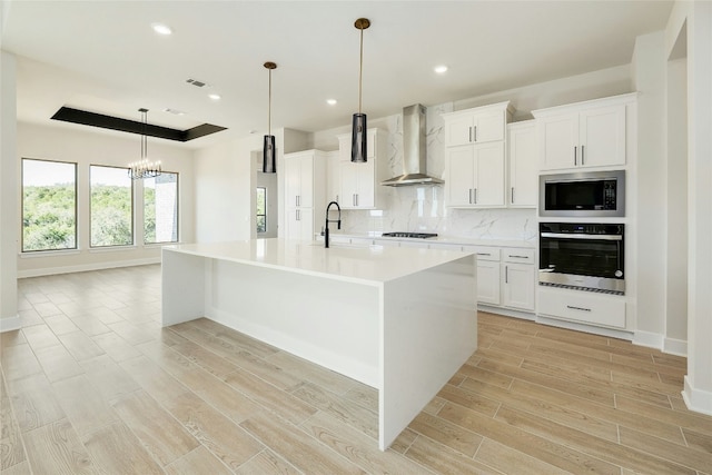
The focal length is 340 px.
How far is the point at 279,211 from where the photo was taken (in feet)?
21.1

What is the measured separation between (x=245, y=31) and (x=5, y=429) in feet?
10.4

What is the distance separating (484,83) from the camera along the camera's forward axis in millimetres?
4059

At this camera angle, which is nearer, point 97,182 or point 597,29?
point 597,29

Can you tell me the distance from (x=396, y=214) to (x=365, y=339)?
324 cm

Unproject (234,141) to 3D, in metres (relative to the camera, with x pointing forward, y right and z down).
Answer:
(7.28, -2.61, -2.05)

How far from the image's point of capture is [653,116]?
9.84 ft

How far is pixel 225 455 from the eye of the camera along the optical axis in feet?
5.39

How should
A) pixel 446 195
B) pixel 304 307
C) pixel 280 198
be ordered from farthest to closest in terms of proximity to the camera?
pixel 280 198, pixel 446 195, pixel 304 307

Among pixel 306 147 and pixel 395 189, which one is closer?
pixel 395 189

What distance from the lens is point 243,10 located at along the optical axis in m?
2.65

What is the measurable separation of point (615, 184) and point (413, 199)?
2542 mm

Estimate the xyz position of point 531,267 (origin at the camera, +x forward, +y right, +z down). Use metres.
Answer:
(3.71, 1.92, 0.33)

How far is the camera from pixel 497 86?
162 inches

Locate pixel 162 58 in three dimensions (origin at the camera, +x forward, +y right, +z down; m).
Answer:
(3.46, -1.97, -1.83)

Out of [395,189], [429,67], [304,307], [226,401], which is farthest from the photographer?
[395,189]

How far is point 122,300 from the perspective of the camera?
178 inches

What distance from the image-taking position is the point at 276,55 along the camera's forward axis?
132 inches

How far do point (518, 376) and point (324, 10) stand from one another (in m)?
3.12

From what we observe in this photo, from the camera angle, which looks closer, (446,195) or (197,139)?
(446,195)

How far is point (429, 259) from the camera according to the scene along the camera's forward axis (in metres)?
2.31

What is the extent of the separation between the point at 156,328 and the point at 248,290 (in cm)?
108

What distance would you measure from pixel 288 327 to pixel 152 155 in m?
6.84
